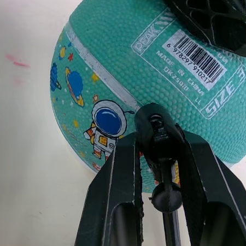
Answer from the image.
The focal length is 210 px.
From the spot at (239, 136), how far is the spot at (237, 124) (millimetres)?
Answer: 8 millimetres.
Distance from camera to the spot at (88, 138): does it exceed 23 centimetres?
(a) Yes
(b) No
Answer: b
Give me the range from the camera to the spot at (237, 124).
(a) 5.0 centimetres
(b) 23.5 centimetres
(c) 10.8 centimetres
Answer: c
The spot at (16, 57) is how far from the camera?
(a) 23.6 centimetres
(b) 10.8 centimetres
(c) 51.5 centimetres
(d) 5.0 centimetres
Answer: a
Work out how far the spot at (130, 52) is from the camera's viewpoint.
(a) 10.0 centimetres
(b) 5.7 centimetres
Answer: a
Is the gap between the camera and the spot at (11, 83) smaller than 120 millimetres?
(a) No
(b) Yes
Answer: a
